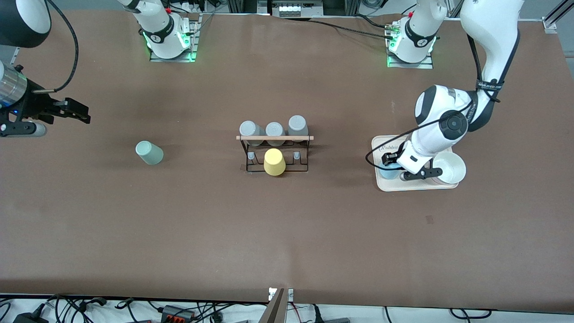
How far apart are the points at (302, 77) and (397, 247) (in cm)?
75.7
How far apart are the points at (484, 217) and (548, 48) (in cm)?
86.3
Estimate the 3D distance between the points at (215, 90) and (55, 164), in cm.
67.0
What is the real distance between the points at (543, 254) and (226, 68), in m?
1.375
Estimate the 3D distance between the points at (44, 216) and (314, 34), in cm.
127.9
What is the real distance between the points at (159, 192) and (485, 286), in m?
1.182
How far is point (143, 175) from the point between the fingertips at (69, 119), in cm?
39.2
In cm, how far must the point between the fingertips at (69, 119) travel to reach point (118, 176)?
39.9
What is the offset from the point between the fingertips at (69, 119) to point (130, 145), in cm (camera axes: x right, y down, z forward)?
-5.8, 4.4, 39.7
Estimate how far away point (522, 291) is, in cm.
97.4
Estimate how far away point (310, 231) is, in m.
1.034
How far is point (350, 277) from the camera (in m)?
0.985
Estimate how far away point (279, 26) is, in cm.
131.7
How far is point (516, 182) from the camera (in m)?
1.092
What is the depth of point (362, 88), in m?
1.228
